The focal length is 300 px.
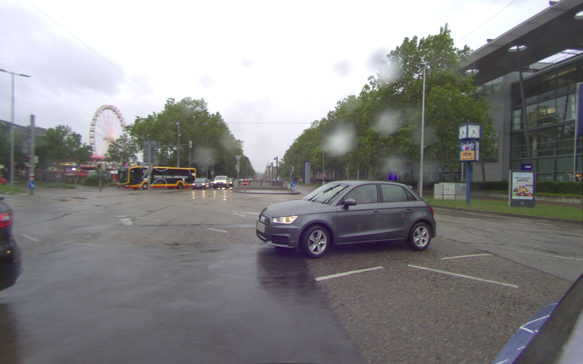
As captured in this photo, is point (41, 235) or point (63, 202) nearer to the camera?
point (41, 235)

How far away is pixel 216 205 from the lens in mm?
13653

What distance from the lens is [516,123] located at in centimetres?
4648

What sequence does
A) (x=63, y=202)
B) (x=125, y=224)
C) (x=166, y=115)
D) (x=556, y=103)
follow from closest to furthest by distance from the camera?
(x=125, y=224), (x=63, y=202), (x=556, y=103), (x=166, y=115)

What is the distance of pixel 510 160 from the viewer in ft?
153

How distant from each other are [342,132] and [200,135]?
30452mm

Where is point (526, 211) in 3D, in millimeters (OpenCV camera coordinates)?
(12804, 1724, 16189)

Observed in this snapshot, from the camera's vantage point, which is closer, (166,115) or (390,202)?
(390,202)

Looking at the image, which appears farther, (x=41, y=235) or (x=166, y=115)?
(x=166, y=115)

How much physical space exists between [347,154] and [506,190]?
20704mm

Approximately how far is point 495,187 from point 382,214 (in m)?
35.5

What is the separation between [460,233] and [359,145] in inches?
1188

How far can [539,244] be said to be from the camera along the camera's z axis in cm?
744

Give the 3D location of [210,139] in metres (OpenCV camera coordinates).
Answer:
(-16.36, -7.89, 63.84)

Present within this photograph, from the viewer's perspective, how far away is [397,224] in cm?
602

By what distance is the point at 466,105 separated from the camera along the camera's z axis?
30.2m

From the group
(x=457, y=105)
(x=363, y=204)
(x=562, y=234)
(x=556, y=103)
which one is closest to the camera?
(x=363, y=204)

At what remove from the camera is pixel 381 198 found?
605cm

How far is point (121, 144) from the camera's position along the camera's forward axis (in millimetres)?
48886

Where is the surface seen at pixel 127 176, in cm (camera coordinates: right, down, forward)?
(-2110, -26, 3971)

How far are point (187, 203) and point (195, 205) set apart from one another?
54.5 inches

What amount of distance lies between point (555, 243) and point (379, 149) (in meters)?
27.9

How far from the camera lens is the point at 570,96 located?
39.0 metres
